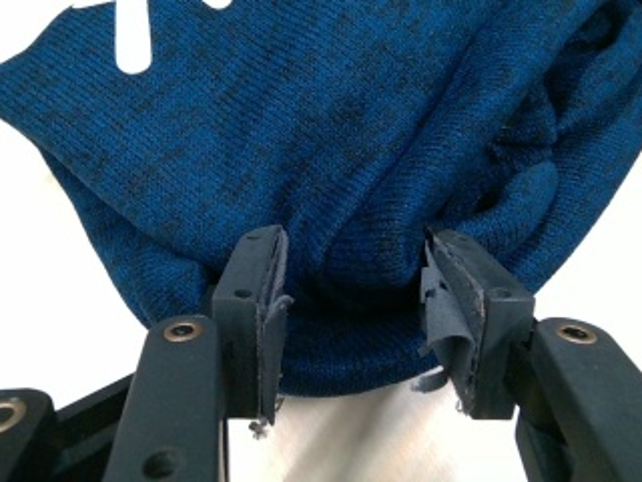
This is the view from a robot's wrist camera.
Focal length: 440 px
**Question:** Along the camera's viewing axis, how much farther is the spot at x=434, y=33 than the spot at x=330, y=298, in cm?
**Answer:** Around 2.7 cm

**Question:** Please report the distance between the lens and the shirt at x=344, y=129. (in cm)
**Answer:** Around 13.3 cm

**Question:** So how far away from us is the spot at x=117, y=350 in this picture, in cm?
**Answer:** Around 12.1 cm

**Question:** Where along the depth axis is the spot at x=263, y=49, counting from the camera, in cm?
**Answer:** Around 13.6 cm

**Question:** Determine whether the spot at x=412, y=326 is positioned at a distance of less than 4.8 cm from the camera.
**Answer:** No

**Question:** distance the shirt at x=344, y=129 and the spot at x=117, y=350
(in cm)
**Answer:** Around 9.2 cm

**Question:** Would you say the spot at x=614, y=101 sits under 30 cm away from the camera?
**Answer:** Yes

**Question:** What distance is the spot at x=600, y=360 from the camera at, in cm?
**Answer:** Around 6.3 cm

